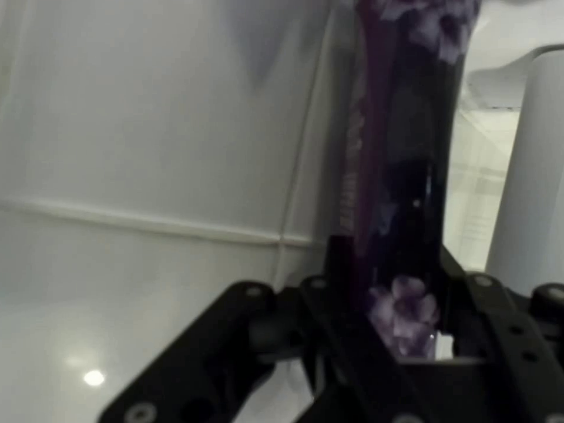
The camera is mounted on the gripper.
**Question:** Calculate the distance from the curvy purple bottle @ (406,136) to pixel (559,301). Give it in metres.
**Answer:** About 0.064 m

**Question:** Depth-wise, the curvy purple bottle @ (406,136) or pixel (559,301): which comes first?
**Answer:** Pixel (559,301)

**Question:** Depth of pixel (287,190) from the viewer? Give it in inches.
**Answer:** About 7.3 in

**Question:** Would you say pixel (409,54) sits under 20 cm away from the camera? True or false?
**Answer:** True

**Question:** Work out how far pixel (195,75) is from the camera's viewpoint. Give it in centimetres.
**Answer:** About 14.3 cm

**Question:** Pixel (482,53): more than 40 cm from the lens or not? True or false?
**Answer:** False

